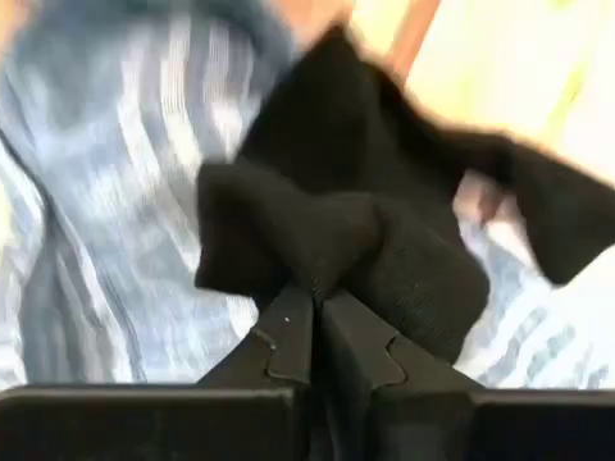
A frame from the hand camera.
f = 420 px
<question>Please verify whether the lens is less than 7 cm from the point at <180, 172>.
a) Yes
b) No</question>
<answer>b</answer>
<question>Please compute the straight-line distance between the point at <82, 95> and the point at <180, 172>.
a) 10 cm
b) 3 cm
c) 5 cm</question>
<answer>c</answer>
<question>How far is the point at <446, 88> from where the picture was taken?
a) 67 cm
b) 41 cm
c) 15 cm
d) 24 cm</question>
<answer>d</answer>
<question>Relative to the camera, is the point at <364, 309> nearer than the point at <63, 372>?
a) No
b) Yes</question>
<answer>b</answer>
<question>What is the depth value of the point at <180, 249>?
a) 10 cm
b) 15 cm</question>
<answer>b</answer>
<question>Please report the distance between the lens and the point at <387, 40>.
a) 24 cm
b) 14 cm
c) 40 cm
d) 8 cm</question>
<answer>a</answer>
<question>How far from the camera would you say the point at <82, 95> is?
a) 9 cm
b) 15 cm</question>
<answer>b</answer>
